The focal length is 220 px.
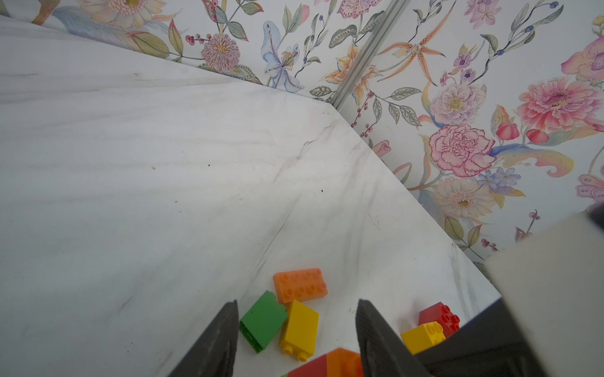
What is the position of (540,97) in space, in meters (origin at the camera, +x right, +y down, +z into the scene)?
(0.540, -0.192, 0.515)

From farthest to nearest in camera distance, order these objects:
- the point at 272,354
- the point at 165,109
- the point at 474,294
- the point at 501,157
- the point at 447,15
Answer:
the point at 447,15, the point at 501,157, the point at 474,294, the point at 165,109, the point at 272,354

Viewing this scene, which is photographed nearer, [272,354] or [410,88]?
[272,354]

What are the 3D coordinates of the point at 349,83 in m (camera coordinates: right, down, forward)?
(0.174, -0.360, 0.826)

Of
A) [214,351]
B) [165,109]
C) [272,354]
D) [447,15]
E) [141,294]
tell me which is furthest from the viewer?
[447,15]

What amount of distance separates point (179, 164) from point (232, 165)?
75 mm

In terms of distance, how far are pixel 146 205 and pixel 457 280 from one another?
1.833ft

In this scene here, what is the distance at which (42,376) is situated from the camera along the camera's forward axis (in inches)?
5.30

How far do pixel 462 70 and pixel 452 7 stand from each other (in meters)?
0.17

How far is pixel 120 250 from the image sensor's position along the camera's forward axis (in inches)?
7.78

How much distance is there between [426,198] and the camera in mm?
694

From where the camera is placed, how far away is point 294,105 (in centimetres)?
62.5

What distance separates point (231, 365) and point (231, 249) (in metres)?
0.17

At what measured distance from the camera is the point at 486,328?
0.10 m

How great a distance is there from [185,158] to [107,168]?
84 millimetres

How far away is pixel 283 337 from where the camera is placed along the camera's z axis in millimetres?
212

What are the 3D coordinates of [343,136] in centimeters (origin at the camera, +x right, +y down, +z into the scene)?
(12.1, -14.4, 66.4)

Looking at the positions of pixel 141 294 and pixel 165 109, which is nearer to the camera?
pixel 141 294

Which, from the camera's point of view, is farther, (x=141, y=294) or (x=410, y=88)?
(x=410, y=88)

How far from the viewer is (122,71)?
0.35 m

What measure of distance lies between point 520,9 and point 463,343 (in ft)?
2.49

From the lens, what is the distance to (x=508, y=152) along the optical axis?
1.834 ft

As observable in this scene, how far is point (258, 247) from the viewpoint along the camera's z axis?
0.895 feet
